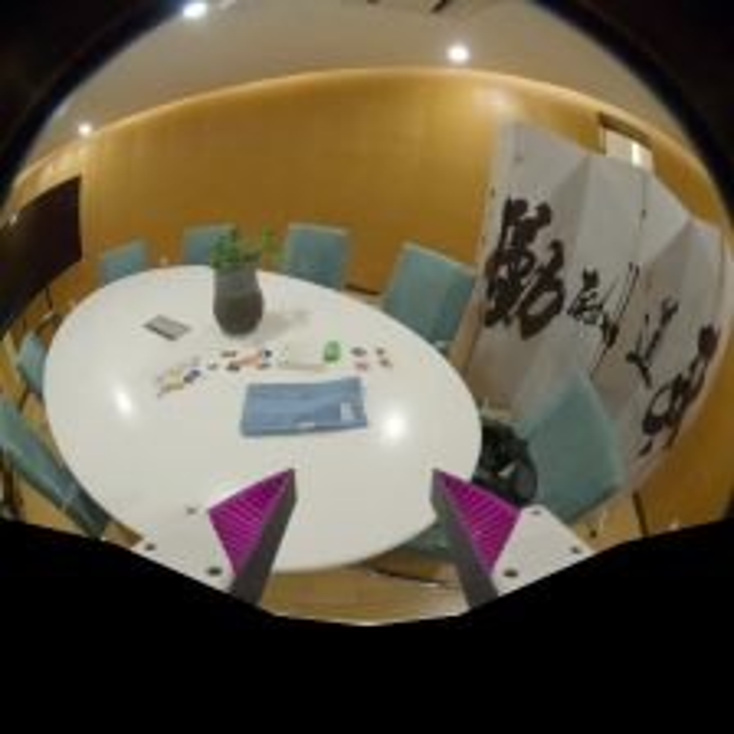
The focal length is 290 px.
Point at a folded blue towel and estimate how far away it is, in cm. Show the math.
Pixel: (303, 404)
Opposite edges: (242, 411), (360, 403)
Size in the image = sqrt((360 - 242)^2 + (411 - 403)^2) = 118 px
Real size: about 32.8 cm
Distance = focal length * real size / size in the image = 290 * 32.8 / 118 = 80.6 cm
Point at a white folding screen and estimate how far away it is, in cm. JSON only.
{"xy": [591, 296], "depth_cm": 107.0}
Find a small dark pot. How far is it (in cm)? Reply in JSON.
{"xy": [237, 309], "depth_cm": 94.7}
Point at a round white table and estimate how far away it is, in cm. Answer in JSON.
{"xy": [198, 444], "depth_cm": 63.0}
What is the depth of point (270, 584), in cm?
94.0
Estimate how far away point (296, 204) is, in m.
2.769
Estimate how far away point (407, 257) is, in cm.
153.2
